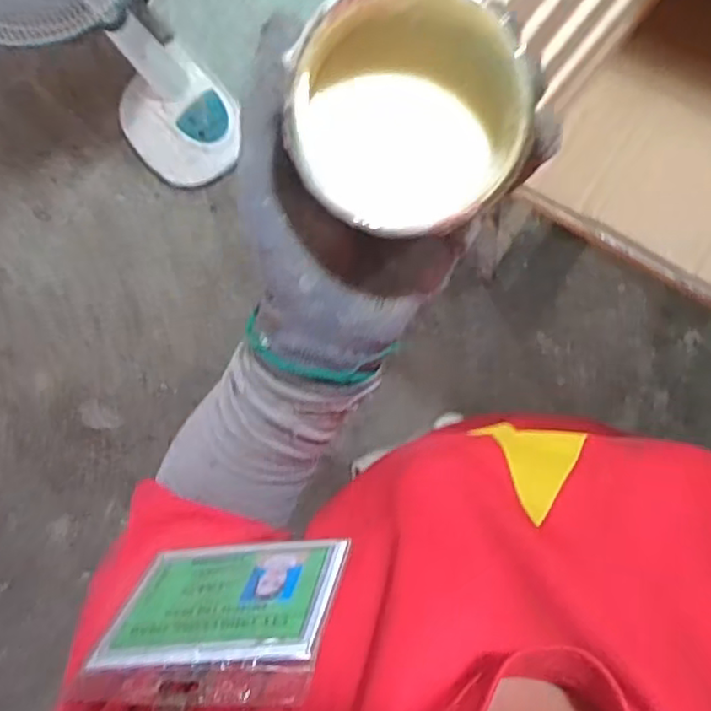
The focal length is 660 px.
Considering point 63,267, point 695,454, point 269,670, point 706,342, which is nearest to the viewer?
point 269,670

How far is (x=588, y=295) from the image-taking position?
1.40 meters

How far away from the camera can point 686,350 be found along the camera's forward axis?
1350mm

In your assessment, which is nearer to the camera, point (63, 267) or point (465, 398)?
point (465, 398)

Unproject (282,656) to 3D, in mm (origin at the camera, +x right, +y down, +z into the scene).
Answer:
(-26, 110, 240)

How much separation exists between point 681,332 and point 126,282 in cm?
123.6

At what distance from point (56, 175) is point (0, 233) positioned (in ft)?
0.70

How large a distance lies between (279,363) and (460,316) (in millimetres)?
1193

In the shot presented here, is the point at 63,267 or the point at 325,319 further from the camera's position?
the point at 63,267

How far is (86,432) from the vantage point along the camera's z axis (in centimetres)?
164.5

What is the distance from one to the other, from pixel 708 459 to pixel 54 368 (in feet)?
5.35

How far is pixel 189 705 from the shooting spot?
232mm

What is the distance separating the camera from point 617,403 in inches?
54.17

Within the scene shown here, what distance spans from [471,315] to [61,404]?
103.4 centimetres

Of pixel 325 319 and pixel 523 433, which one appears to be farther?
pixel 523 433

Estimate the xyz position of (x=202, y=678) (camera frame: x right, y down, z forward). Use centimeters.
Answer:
(-5.6, 11.8, 24.0)

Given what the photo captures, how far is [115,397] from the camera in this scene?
1629 millimetres

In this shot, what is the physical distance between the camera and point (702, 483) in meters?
0.29

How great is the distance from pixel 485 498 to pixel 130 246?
1427 millimetres

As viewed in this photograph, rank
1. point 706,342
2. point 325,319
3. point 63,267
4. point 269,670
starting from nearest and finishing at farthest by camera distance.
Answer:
point 269,670 < point 325,319 < point 706,342 < point 63,267

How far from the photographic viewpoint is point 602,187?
641mm

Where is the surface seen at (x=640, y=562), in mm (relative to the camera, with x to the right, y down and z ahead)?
(115, 84, 265)

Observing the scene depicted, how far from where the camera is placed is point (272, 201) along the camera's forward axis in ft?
0.81
